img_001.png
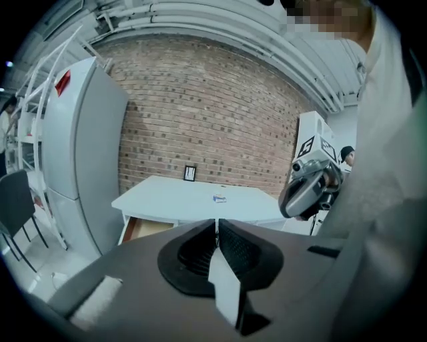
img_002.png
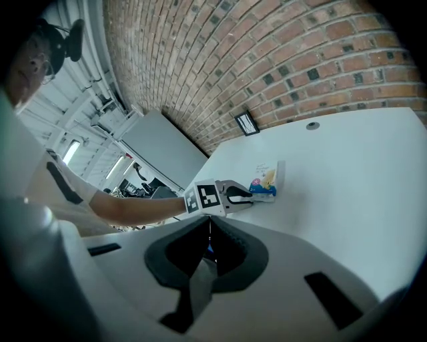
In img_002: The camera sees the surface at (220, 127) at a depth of 0.779 m.
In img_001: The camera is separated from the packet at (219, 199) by 0.690 m.
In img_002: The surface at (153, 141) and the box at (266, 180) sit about 1.074 m from each other.
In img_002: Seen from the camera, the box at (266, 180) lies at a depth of 0.304 m.
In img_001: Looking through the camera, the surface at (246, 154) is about 1.126 m away.
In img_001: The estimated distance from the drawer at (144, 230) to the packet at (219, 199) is 0.555 m.
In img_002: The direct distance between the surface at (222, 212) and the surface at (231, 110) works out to 0.603 m.
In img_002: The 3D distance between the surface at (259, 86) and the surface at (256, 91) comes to 0.031 m.
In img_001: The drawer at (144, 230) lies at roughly 0.523 m from the camera.
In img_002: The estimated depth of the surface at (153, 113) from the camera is 0.932 m.
